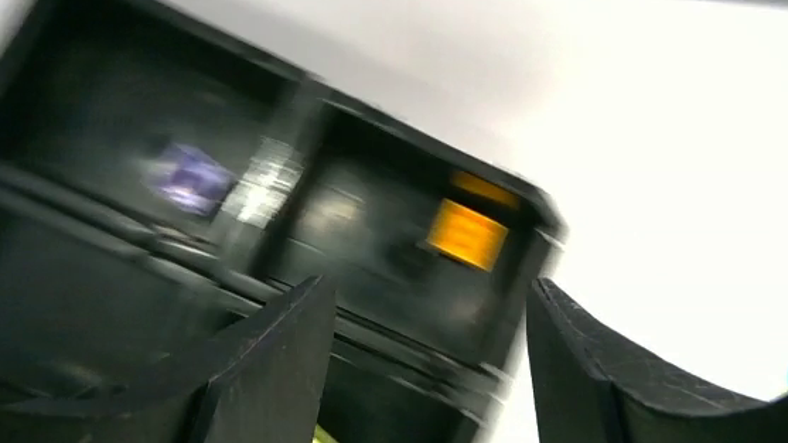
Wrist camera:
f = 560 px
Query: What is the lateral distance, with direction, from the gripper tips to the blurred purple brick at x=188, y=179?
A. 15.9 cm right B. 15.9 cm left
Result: B.
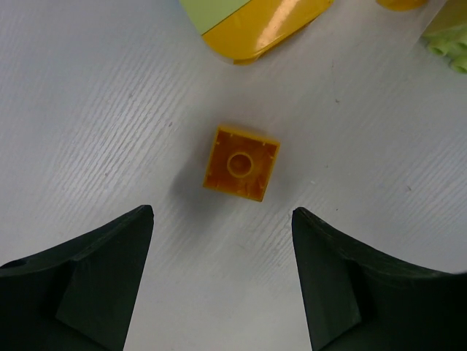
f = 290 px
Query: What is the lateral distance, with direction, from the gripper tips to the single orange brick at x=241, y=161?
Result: 1.1 cm right.
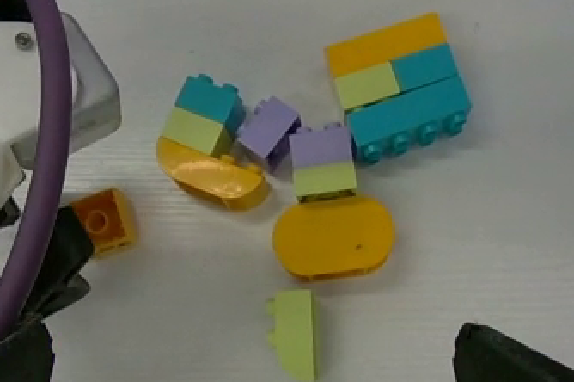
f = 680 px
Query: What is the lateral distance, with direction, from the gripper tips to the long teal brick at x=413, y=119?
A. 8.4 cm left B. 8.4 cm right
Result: B.
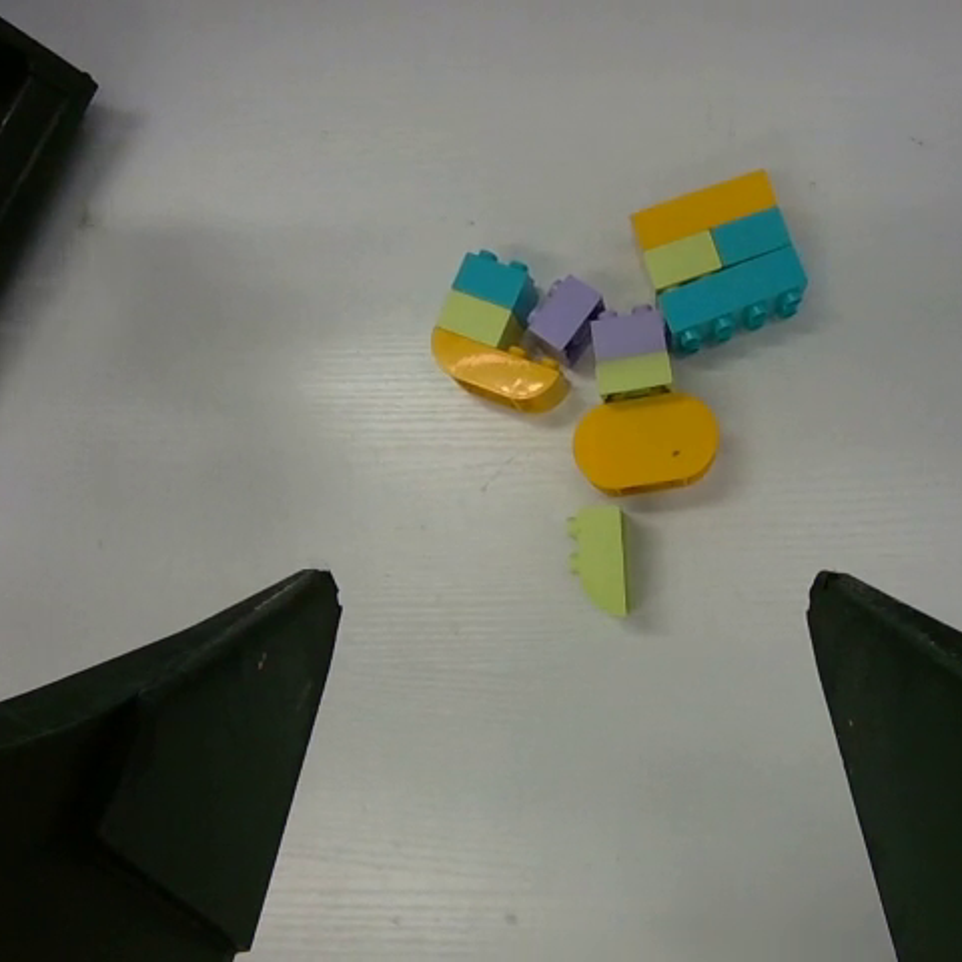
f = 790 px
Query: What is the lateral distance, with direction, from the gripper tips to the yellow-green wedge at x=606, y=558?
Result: 1.5 cm right.
